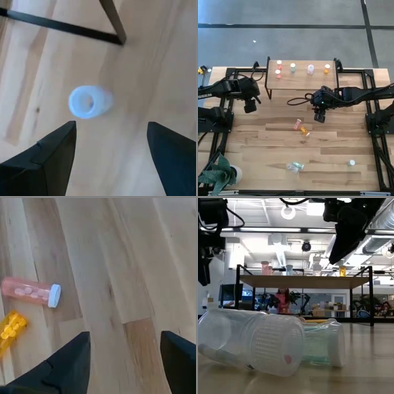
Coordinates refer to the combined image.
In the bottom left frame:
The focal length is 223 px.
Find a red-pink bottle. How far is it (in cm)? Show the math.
Position in the image: (30, 291)
Edge pixels: (1, 288), (60, 296)
Size in pixels = sqrt((60 - 1)**2 + (296 - 288)**2) = 60 px
Actual size ~ 7.0 cm
Distance from the camera = focal length * actual size / size in pixels = 223 * 7.0 / 60 = 26.0 cm
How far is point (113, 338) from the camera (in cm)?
26.2
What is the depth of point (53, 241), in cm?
28.2
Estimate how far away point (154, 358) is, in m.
0.26
